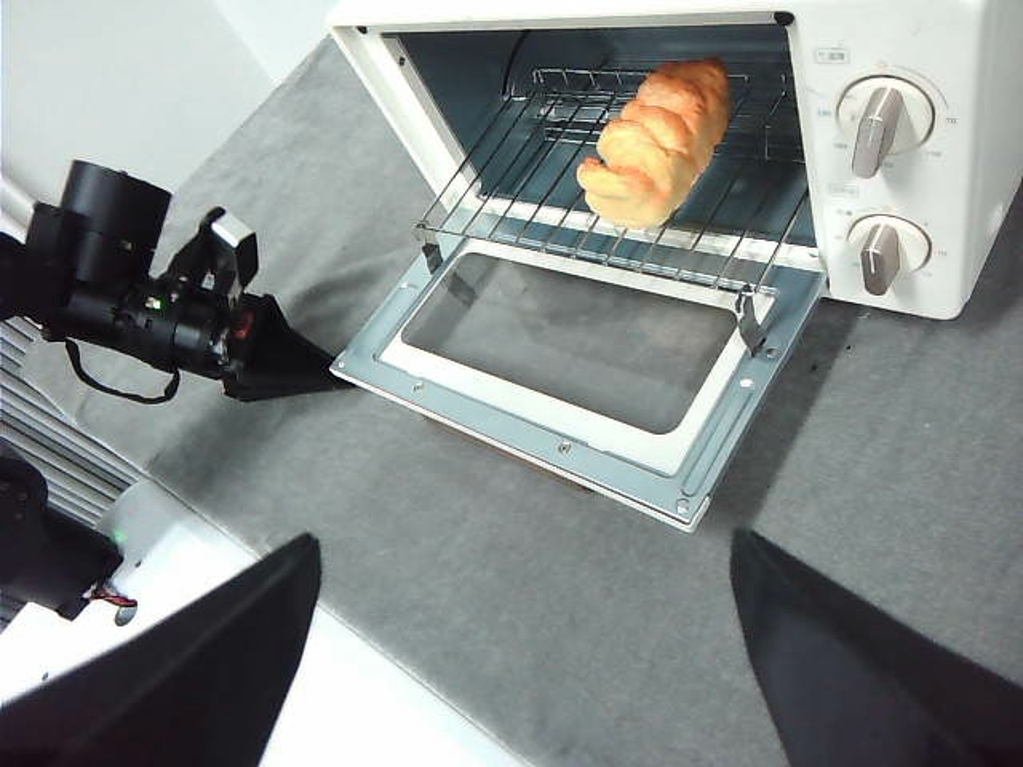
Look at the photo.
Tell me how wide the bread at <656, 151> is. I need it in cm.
5.6 centimetres.
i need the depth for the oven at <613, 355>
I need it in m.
0.475 metres.
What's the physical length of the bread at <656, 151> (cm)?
10.8 centimetres.
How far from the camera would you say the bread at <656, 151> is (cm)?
38.4 centimetres.
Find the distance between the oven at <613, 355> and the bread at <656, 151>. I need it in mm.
140 millimetres.
